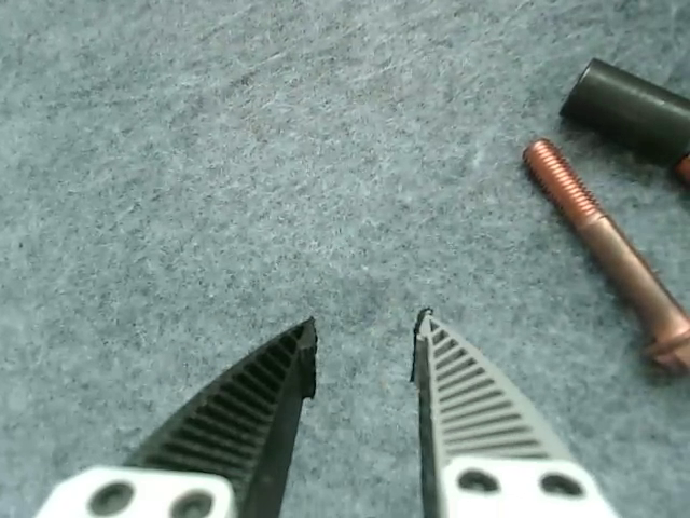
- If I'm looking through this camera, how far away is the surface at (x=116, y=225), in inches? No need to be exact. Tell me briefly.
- Looking through the camera, the surface at (x=116, y=225) is about 7 in away.
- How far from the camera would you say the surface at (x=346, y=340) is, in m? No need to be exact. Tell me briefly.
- Measured from the camera, the surface at (x=346, y=340) is 0.16 m away.
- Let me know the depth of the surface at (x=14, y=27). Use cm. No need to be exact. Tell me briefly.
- The surface at (x=14, y=27) has a depth from the camera of 21 cm.
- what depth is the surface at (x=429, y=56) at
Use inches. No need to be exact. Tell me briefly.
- The z-distance from the camera to the surface at (x=429, y=56) is 7 in.
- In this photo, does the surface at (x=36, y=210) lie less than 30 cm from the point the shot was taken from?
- yes
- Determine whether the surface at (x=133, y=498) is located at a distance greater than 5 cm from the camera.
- yes
